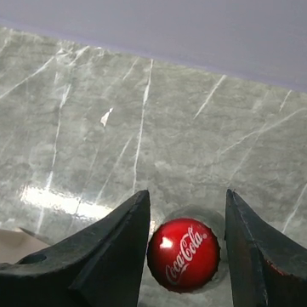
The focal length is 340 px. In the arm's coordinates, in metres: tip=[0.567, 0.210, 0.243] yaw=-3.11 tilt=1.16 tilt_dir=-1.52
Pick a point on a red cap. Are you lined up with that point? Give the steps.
Red cap: at (184, 255)
Going straight down, the gripper lands at: (202, 233)
Offset right in the image ≈ 0.001 m
Offset up in the image ≈ -0.025 m
Image right, in the arm's axes = (cos(yaw), sin(yaw)) = (cos(-3.11), sin(-3.11)) = (-1.000, -0.032)
Image up, in the arm's axes = (-sin(yaw), cos(yaw)) = (0.032, -1.000)
Move = offset right · image right + offset up · image up = 0.001 · (-1.000, -0.032) + (-0.025) · (0.032, -1.000) = (-0.002, 0.025) m
Target = tip + move = (0.567, 0.210) + (-0.002, 0.025) = (0.565, 0.235) m
Distance to move = √((-0.002)² + 0.025²) = 0.025 m
Lined up (within 0.02 m)? 0.025 ≥ 0.02, so no
